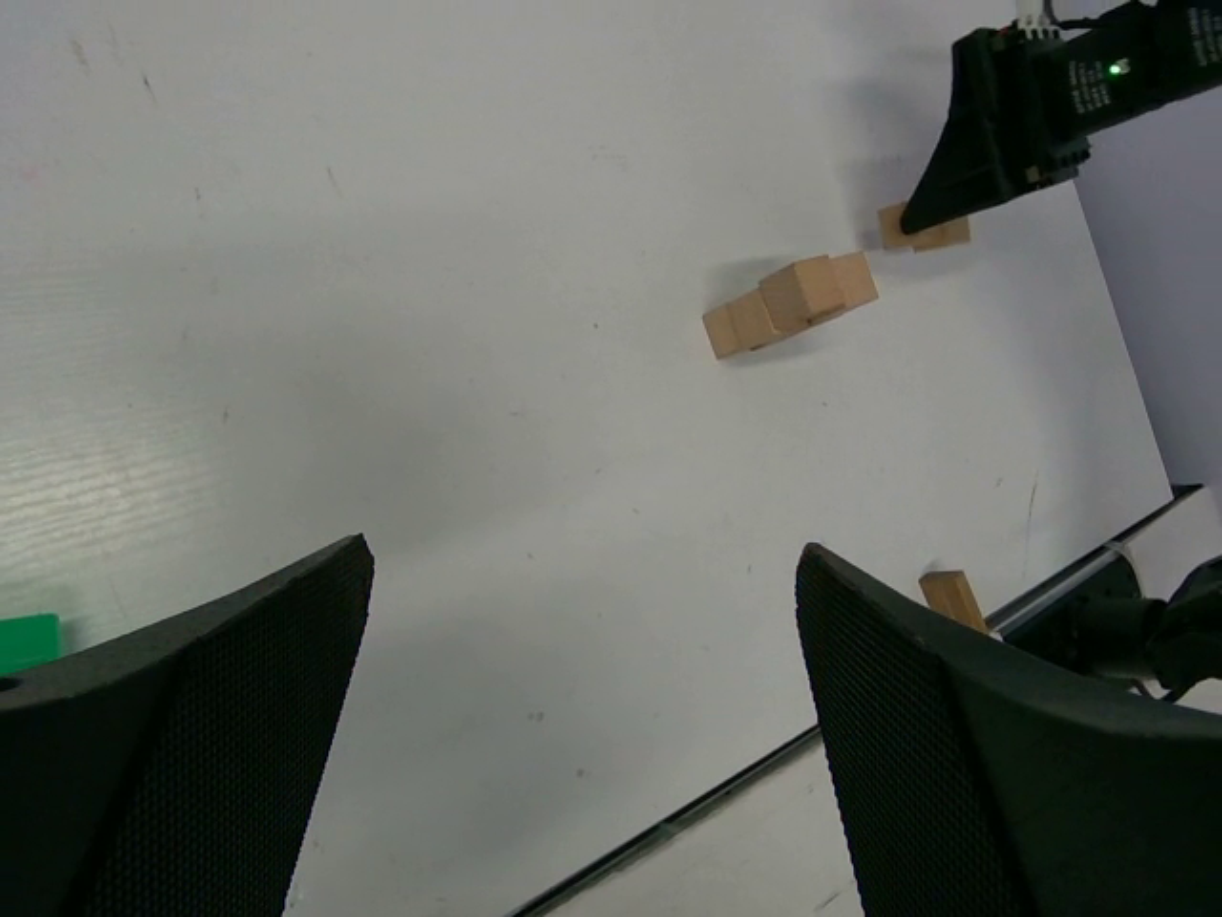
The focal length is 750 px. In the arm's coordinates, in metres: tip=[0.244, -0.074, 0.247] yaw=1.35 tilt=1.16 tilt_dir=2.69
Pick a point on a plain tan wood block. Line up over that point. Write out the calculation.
Plain tan wood block: at (854, 276)
Going straight down, the gripper lands at: (362, 593)
Gap right in the image ≈ 0.244 m
Gap up in the image ≈ 0.188 m
Image right, in the arm's axes = (cos(yaw), sin(yaw)) = (cos(1.35), sin(1.35)) = (0.219, 0.976)
Image up, in the arm's axes = (-sin(yaw), cos(yaw)) = (-0.976, 0.219)
Move = gap right × image right + gap up × image up = 0.244 × (0.219, 0.976) + 0.188 × (-0.976, 0.219) = (-0.130, 0.279) m
New position = tip + move = (0.244, -0.074) + (-0.130, 0.279) = (0.114, 0.205) m
Distance to move = √((-0.130)² + 0.279²) = 0.308 m
Lined up already (within 0.02 m)? 0.308 ≥ 0.02, so no
